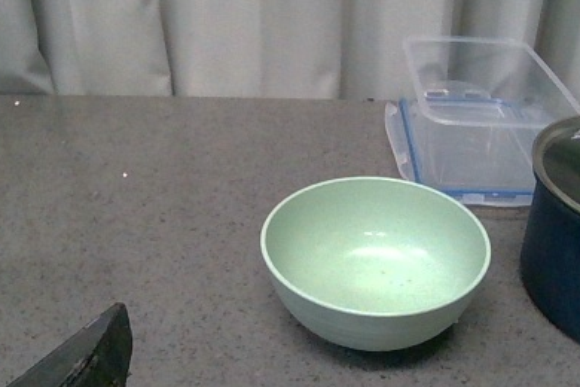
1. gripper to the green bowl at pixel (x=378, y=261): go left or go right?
right
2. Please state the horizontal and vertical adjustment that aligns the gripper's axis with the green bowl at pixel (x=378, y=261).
36 mm to the right, 184 mm down
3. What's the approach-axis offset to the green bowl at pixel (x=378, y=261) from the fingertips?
258 mm
